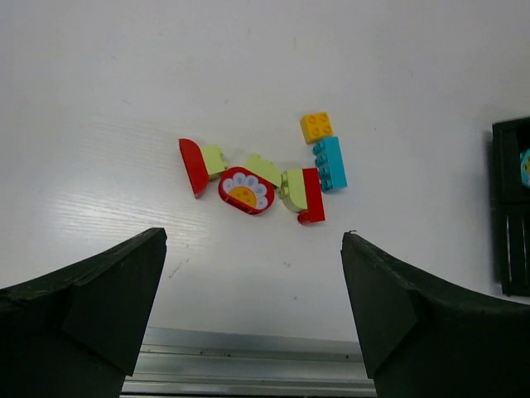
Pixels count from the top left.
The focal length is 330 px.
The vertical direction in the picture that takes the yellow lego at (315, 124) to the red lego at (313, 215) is down.
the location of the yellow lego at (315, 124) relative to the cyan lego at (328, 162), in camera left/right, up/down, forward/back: 1 centimeter to the left, 5 centimeters up and 2 centimeters forward
